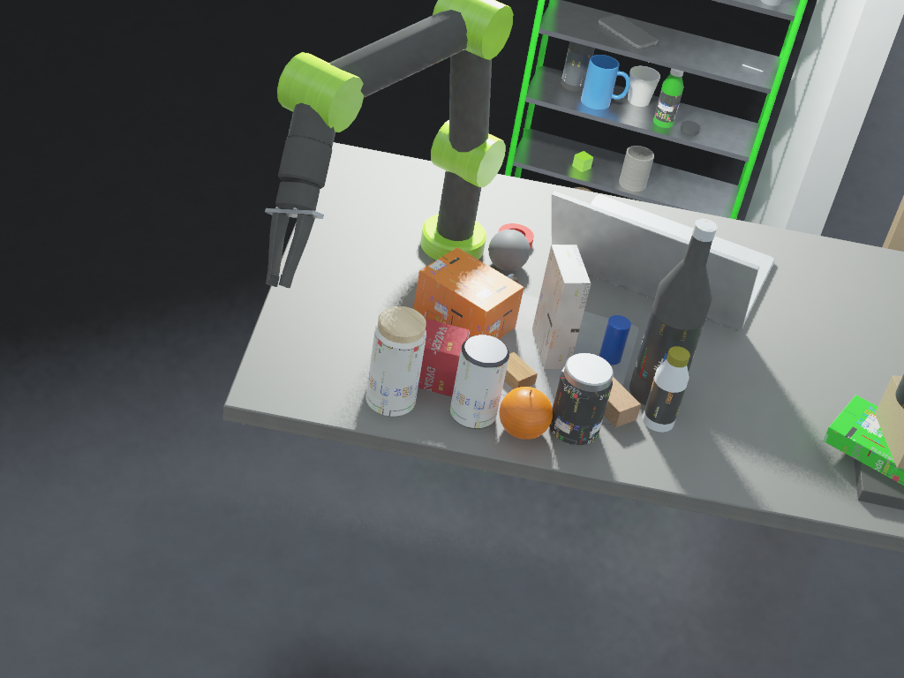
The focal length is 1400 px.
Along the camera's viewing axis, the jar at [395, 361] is 6.1 feet out.
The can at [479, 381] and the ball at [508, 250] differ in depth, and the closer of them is the can.
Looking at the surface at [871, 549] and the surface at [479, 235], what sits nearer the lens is the surface at [479, 235].
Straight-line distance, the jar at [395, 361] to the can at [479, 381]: 0.4 feet.
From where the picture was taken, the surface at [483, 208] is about 7.8 feet away.
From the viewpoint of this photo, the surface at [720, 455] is 6.5 feet away.
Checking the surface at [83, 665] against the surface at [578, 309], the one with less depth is the surface at [578, 309].
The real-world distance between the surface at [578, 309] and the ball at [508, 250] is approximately 0.8 feet.
